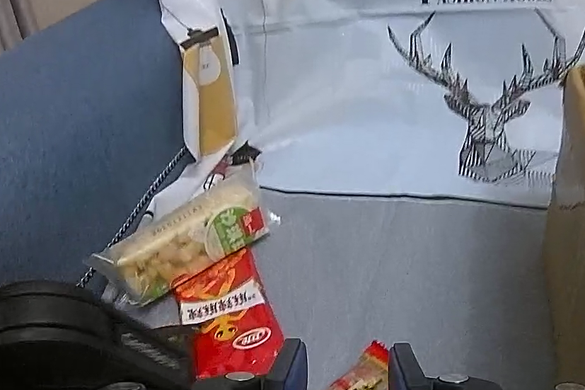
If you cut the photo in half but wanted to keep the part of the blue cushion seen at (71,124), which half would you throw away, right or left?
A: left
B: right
B

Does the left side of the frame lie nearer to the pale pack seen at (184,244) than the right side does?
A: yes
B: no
A

